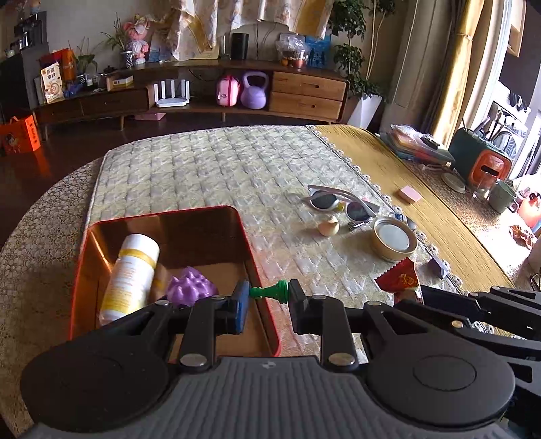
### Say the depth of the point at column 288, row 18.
I'd say 1.25 m.

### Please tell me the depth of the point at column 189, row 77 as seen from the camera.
Depth: 1.59 m.

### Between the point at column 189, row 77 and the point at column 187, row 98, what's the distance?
About 0.20 m apart.

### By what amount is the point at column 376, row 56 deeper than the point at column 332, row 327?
1.33 m farther.

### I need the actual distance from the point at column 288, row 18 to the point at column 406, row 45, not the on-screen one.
Just about 0.84 m.

